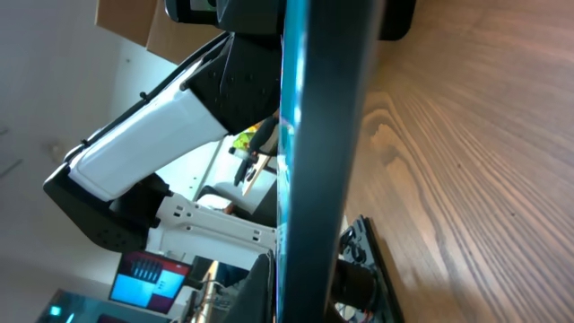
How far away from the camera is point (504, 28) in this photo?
450 millimetres

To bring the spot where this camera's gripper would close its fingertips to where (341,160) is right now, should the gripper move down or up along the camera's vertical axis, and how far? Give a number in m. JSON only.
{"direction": "up", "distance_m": 0.035}

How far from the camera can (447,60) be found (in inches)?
21.45

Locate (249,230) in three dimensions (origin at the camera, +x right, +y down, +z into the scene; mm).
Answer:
(-46, 94, 393)

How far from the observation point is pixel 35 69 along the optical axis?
238.4cm

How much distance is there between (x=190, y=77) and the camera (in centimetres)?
22.0

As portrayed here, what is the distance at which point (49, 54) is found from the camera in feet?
7.662

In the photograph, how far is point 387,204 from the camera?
542 millimetres

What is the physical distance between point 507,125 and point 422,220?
0.173 meters

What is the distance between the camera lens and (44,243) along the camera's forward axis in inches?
125.71

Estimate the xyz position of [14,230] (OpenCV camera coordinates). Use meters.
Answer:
(-2.889, 0.743, 3.092)

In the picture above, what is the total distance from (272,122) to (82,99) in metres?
1.938

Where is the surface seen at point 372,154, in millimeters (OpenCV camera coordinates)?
(199, -14, 654)

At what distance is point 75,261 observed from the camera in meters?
3.333

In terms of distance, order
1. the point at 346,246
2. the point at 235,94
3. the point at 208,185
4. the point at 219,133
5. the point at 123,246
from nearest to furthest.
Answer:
the point at 235,94 < the point at 219,133 < the point at 123,246 < the point at 346,246 < the point at 208,185

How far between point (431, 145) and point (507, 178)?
5.98 inches

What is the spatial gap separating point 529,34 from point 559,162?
8.23 inches

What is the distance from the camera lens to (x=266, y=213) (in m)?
3.169

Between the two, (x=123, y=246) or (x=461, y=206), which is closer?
(x=123, y=246)

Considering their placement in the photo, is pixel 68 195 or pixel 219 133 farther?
pixel 68 195

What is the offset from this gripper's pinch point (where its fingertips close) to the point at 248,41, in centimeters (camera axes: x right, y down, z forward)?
(-2.3, -11.3, 9.6)

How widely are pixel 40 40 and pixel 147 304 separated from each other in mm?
2206

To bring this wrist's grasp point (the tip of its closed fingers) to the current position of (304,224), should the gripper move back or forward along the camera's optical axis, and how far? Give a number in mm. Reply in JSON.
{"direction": "back", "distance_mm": 54}

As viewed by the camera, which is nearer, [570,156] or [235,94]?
[235,94]

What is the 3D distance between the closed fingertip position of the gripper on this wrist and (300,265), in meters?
0.053

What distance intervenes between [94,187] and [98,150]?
5.3 centimetres

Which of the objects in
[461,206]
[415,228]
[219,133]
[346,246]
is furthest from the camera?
[346,246]
